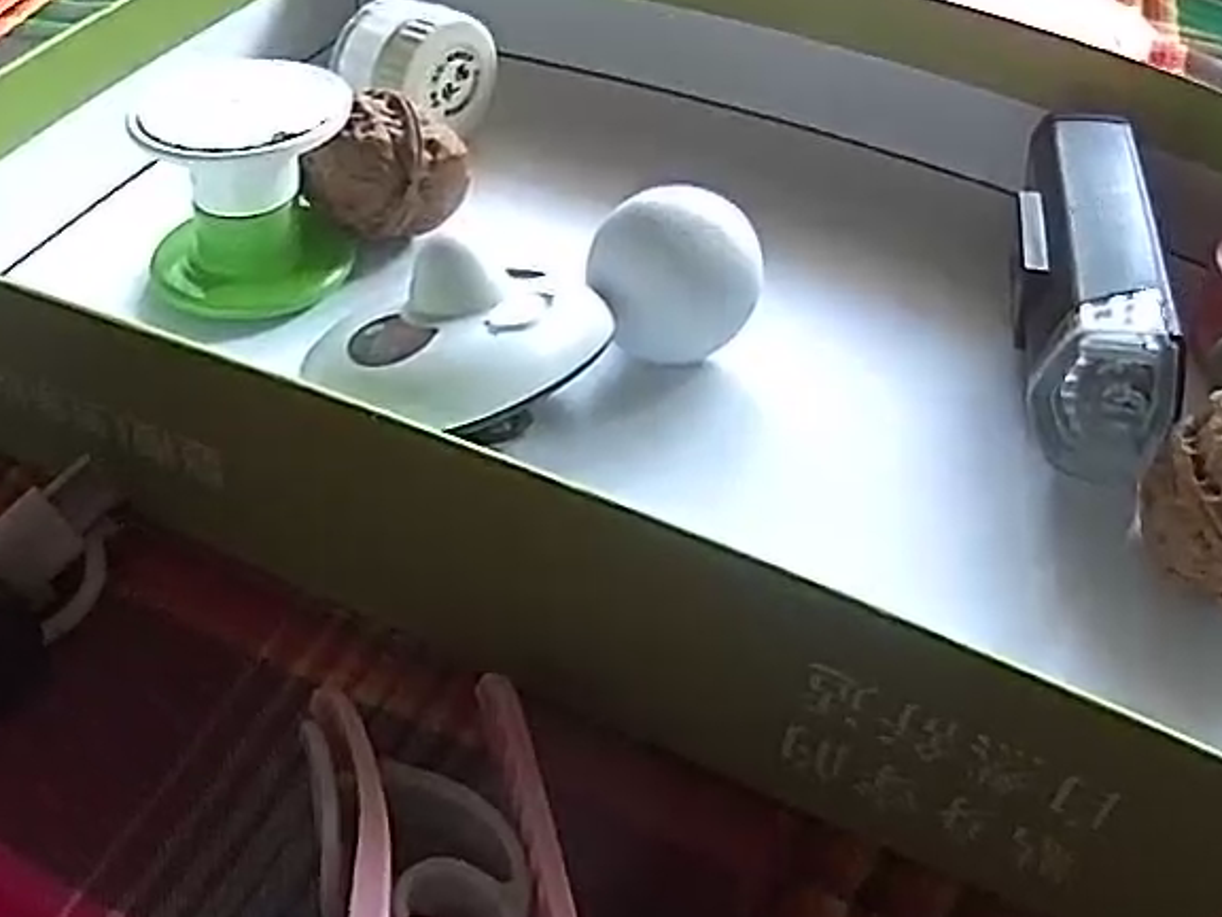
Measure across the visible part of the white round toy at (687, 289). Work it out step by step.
Real size ≈ 2.5 cm
Edges: (641, 192), (717, 351)
Apparent size = sqrt((717 - 641)^2 + (351 - 192)^2) = 176 px
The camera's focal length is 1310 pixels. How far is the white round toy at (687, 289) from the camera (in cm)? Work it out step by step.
Distance = focal length * real size / apparent size = 1310 * 2.5 / 176 = 18.6 cm
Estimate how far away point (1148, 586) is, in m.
0.159
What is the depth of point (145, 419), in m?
0.153
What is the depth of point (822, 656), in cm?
11.9
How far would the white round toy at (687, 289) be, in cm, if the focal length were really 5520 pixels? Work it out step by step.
Distance = focal length * real size / apparent size = 5520 * 2.5 / 176 = 78.4 cm
